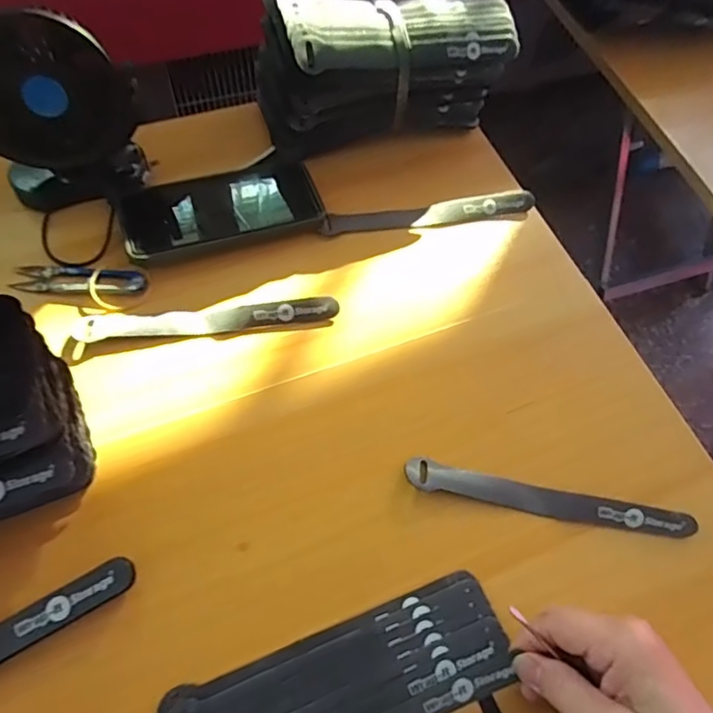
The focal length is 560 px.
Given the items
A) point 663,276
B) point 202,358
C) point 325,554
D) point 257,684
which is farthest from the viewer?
point 663,276

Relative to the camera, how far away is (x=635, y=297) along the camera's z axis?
1.115 meters

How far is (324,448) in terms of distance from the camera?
387mm

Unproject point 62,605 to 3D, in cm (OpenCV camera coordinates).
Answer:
(-17.0, 14.4, 32.5)

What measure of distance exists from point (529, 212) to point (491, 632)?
350 mm

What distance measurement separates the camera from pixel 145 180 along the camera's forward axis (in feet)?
1.604

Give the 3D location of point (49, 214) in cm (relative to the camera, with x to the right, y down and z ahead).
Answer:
(-26.1, -12.0, 47.4)

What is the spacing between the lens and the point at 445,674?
0.331 metres

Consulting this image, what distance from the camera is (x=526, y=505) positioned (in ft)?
1.266

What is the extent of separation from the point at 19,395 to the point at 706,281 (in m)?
1.243

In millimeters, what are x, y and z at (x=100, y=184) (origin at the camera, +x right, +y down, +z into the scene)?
(-211, -143, 462)

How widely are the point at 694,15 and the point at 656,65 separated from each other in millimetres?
156

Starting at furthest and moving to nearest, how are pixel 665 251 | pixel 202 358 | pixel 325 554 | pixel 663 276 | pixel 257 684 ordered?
pixel 665 251 → pixel 663 276 → pixel 202 358 → pixel 325 554 → pixel 257 684

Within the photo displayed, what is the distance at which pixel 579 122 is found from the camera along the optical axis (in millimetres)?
1222

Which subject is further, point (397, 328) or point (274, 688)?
point (397, 328)

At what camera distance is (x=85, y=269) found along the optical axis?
0.444 m

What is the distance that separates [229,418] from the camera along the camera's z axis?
1.296ft

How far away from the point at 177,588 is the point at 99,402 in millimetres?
143

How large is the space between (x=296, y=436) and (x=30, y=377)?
166 mm

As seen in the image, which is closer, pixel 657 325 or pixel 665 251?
pixel 657 325

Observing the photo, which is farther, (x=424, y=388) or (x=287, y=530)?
(x=424, y=388)

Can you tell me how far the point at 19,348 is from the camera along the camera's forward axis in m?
0.299
